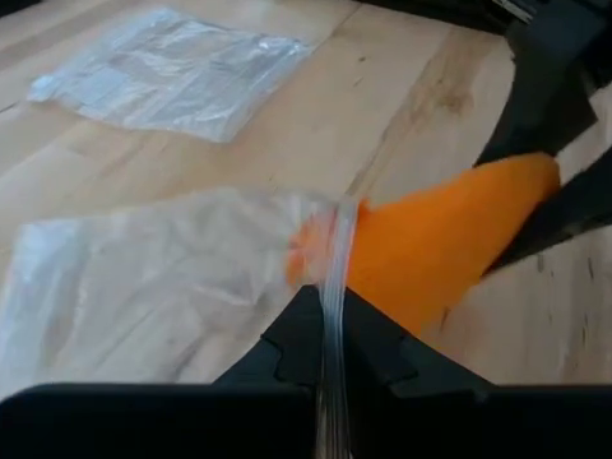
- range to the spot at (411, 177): 9.9 inches
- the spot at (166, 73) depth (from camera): 12.3 inches
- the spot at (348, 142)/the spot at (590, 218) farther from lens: The spot at (348, 142)
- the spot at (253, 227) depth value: 8.4 inches
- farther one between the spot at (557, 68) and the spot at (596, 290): The spot at (596, 290)
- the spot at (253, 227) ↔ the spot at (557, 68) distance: 5.6 inches
